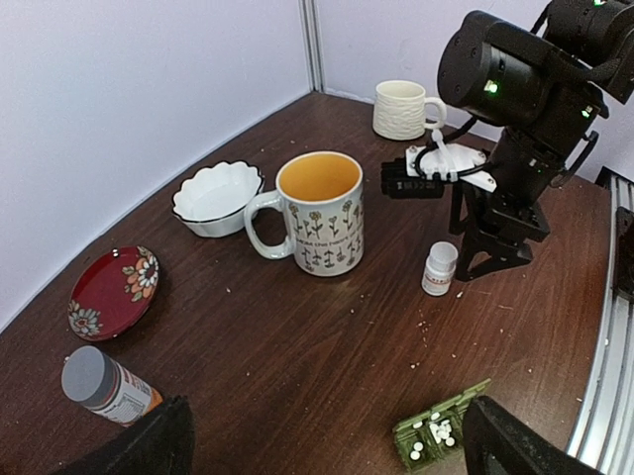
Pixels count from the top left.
Teleop here, how wide is the patterned mug seen at (315,177) so I can set the jaws (millimetres)? Just the number.
122
How far away does the patterned mug seen at (315,177) sit from the point where this was shot (millimetres)? Just the number.
369
Give me the range from the camera to the scalloped white bowl. Report lengths in millimetres. Just the number.
496
Let me check the distance from the white cup seen at (399,119) to the patterned mug seen at (315,177). Report lengths in millimetres. Just the number.
269
